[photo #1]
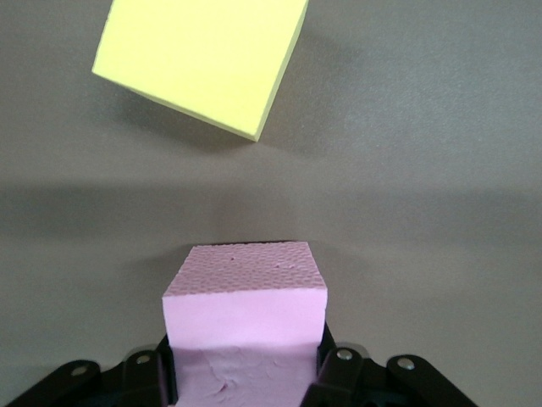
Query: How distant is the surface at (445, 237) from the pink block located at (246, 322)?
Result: 0.132 m
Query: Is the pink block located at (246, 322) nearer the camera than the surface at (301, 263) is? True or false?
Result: true
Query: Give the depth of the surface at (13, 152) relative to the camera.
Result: 0.175 m
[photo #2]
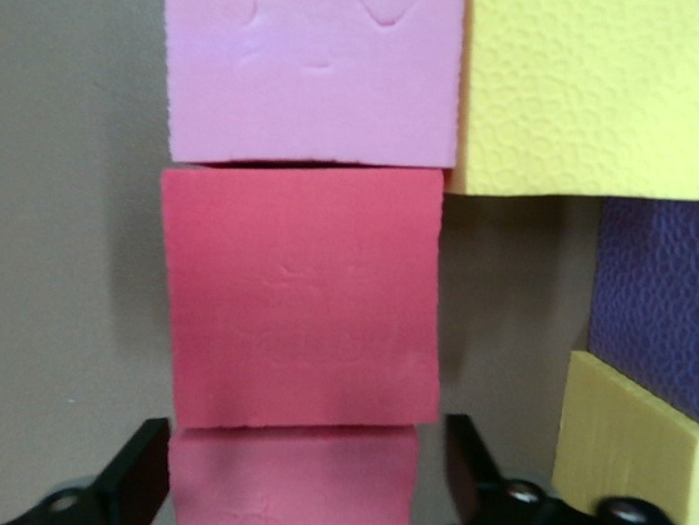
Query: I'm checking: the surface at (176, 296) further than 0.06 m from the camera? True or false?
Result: true
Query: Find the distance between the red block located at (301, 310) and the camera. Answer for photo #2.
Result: 0.109 m
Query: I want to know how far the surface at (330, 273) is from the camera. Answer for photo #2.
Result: 0.107 m
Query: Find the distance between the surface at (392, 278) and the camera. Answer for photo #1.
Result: 0.190 m
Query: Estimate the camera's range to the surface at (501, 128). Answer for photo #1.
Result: 0.178 m
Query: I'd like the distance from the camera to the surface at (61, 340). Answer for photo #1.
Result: 0.191 m
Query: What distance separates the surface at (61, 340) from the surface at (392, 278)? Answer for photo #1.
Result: 0.198 m
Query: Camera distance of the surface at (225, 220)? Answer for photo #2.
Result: 0.104 m
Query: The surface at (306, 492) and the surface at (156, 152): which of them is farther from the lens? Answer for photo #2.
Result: the surface at (156, 152)
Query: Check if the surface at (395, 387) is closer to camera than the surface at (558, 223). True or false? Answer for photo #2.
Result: true
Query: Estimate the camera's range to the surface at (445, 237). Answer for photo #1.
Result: 0.187 m
